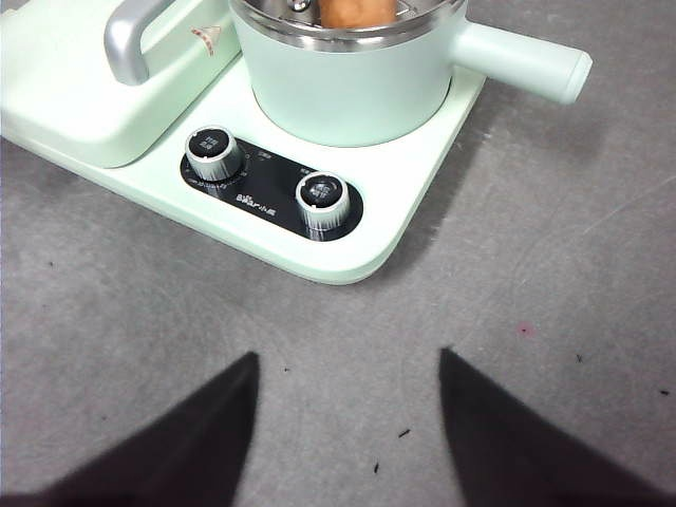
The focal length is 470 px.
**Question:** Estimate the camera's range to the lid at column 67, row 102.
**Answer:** Approx. 32.1 centimetres

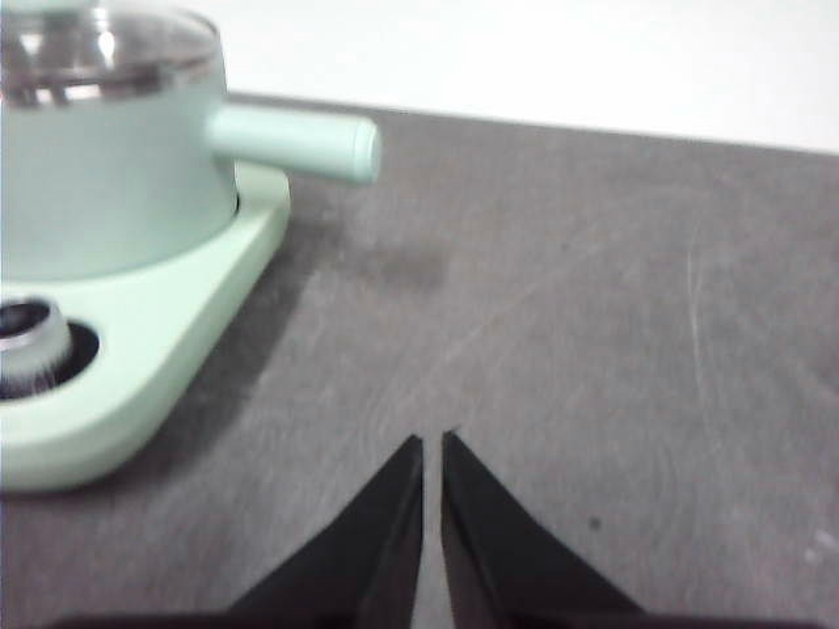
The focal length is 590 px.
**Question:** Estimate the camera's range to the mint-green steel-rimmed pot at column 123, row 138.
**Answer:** Approx. 25.5 centimetres

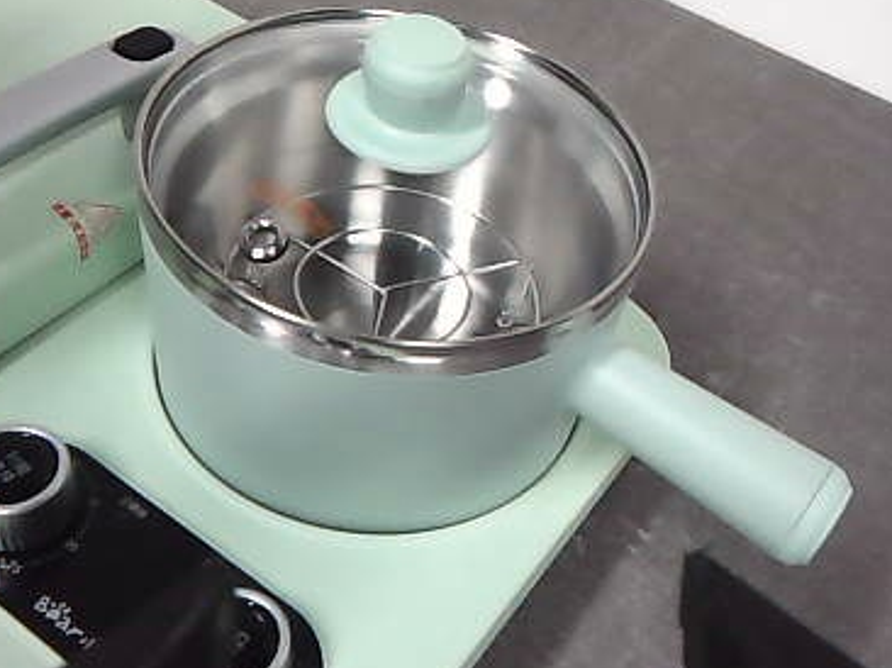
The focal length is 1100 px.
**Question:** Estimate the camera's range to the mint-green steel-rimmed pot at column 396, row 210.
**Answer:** Approx. 38.7 centimetres

